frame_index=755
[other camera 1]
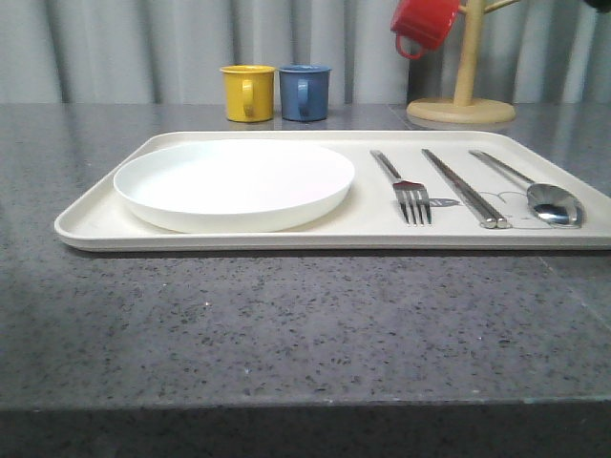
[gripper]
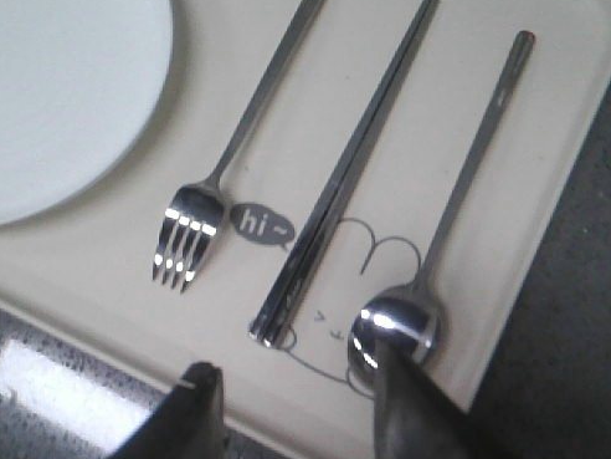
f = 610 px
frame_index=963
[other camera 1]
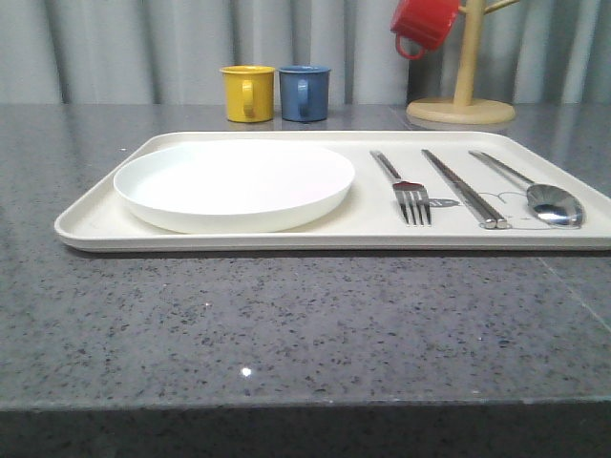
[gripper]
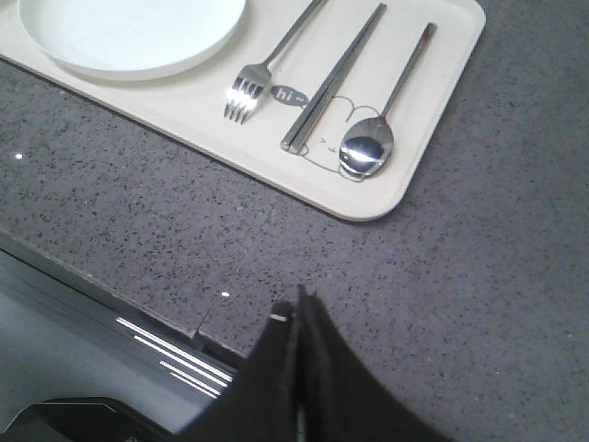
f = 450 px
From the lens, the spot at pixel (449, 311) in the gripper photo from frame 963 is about 28.1 centimeters away.
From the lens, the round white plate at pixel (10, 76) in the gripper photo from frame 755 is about 29.8 centimeters away.
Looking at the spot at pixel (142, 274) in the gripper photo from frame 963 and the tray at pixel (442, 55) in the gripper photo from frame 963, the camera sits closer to the spot at pixel (142, 274) in the gripper photo from frame 963.
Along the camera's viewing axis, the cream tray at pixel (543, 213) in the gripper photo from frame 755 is 27.0 centimeters out.
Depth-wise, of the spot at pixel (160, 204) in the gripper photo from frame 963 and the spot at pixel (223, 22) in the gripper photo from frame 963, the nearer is the spot at pixel (160, 204) in the gripper photo from frame 963.
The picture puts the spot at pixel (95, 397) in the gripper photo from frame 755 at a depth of 26.3 centimeters.
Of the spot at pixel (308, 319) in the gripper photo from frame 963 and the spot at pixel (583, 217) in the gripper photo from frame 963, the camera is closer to the spot at pixel (308, 319) in the gripper photo from frame 963.
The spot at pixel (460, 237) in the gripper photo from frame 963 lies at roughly 30.6 centimeters from the camera.
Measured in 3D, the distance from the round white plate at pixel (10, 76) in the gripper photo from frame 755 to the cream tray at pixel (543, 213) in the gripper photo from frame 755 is 25.8 centimeters.
